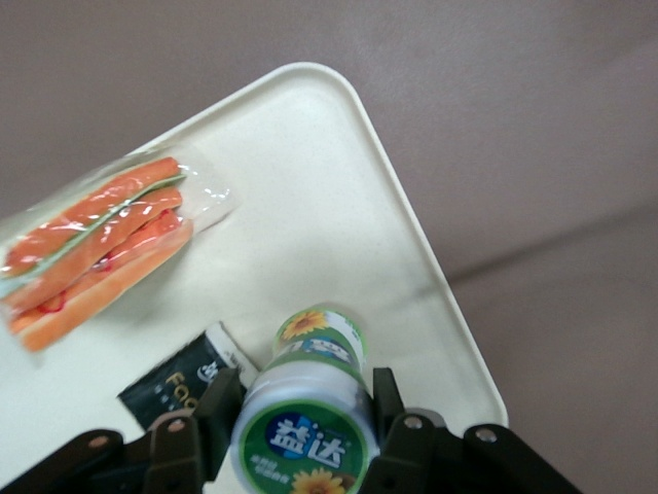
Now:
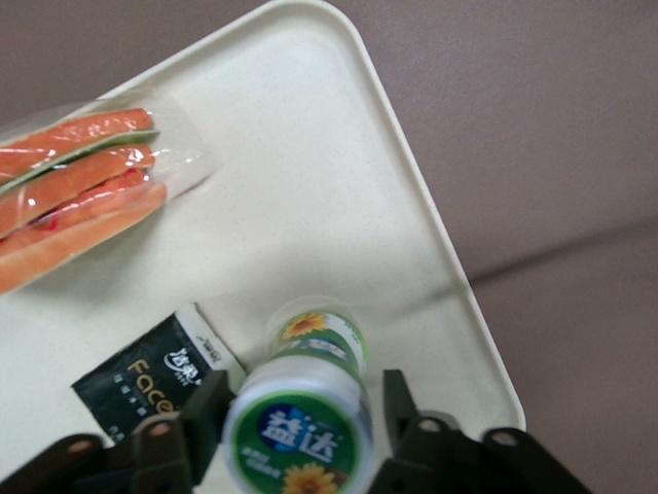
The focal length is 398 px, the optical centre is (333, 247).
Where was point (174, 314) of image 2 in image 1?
[204, 333]
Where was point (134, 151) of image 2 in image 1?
[166, 194]
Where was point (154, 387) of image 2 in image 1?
[189, 396]
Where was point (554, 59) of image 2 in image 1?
[523, 107]
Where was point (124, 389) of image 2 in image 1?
[164, 398]
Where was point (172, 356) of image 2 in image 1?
[204, 369]
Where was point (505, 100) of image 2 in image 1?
[482, 143]
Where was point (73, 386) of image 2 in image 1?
[119, 396]
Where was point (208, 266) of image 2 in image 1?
[230, 289]
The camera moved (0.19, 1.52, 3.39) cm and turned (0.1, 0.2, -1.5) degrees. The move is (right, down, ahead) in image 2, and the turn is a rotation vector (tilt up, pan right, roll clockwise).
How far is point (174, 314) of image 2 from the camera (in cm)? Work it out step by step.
Match in image 1: (204, 333)
Lens distortion: small
Corrected for the turn = (204, 333) rotated by (-0.1, -0.2, 1.5) degrees = (200, 330)
Disparity in x = 200 - 174 = 26 px
Pixels from centre = 200 - 333 = -133 px
Depth = (focal length * move right - pixels from centre * move ahead) / disparity = (398 * 0.19 - (-133) * 3.39) / 26 = (75.62 - (-450.87)) / 26 = 526.49 / 26 = 20.2 cm
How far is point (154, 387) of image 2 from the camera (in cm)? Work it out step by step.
Match in image 1: (189, 396)
Lens distortion: small
Corrected for the turn = (189, 396) rotated by (-0.1, -0.2, 1.5) degrees = (183, 393)
Disparity in x = 183 - 154 = 29 px
Pixels from centre = 183 - 333 = -150 px
Depth = (focal length * move right - pixels from centre * move ahead) / disparity = (398 * 0.19 - (-150) * 3.39) / 29 = (75.62 - (-508.5)) / 29 = 584.12 / 29 = 20.1 cm
